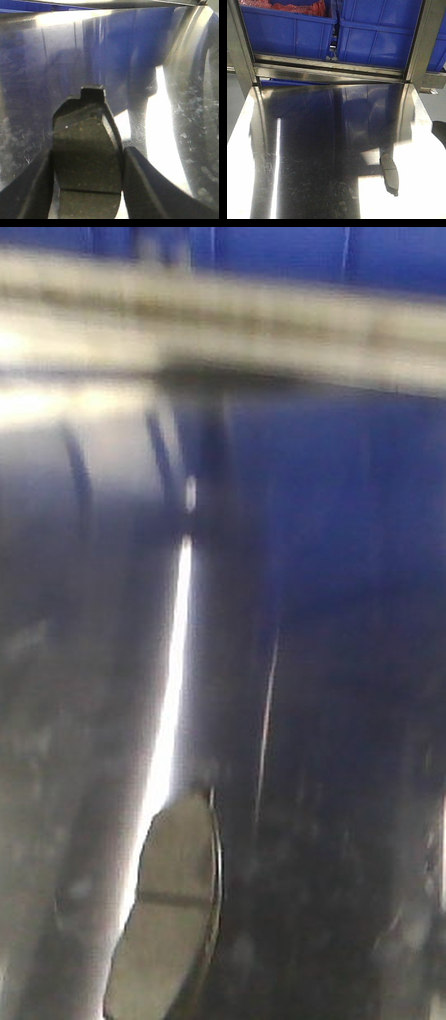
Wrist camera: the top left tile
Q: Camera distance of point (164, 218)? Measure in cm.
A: 6.7 cm
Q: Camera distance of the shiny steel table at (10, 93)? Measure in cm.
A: 41.0 cm
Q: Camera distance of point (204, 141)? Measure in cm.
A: 44.3 cm
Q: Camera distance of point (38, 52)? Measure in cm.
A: 47.7 cm
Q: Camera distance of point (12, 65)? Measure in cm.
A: 44.5 cm
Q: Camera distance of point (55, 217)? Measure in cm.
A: 28.3 cm
